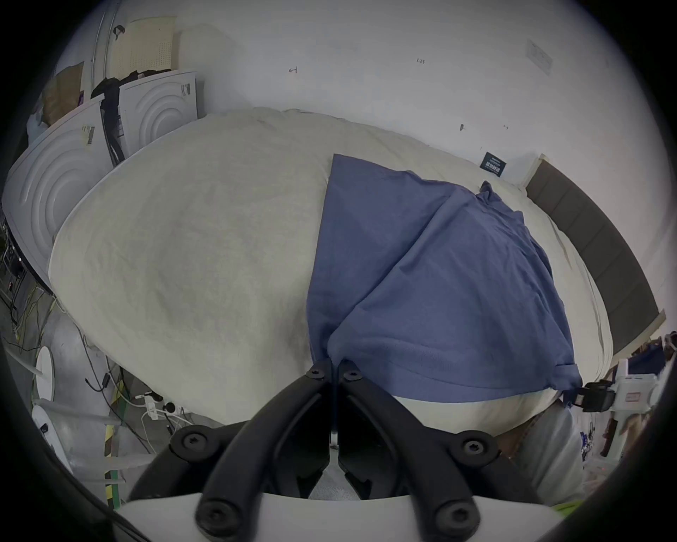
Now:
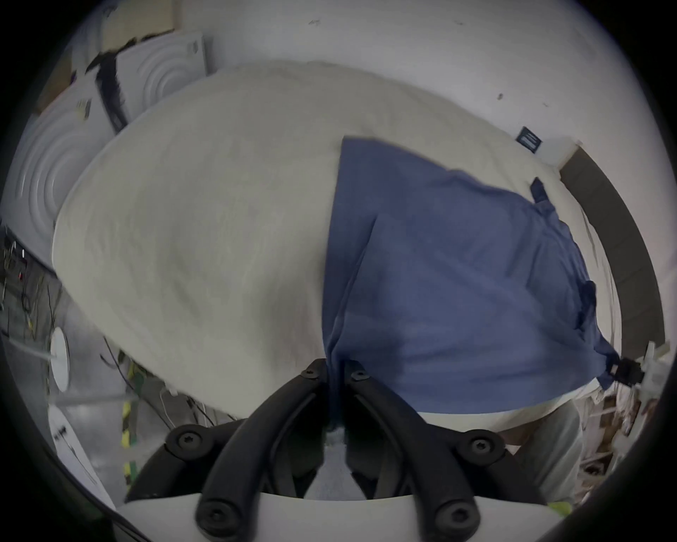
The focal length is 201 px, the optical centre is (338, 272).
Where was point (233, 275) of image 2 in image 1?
[201, 295]
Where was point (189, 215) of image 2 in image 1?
[173, 252]
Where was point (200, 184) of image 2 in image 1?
[182, 229]
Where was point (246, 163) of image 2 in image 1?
[217, 213]
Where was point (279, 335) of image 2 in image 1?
[230, 338]
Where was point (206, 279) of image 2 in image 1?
[182, 298]
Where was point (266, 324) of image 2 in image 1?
[221, 330]
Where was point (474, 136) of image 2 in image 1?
[425, 171]
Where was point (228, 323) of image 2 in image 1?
[195, 328]
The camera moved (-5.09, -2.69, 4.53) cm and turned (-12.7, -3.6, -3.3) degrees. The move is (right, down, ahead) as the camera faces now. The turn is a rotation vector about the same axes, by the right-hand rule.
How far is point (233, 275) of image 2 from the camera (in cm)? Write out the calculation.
Same point in image 1: (201, 295)
Lens distortion: too large to triangulate
Depth ≈ 14.5 cm
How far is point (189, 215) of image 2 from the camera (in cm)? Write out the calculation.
Same point in image 1: (173, 252)
Lens distortion: too large to triangulate
Depth ≈ 16.0 cm
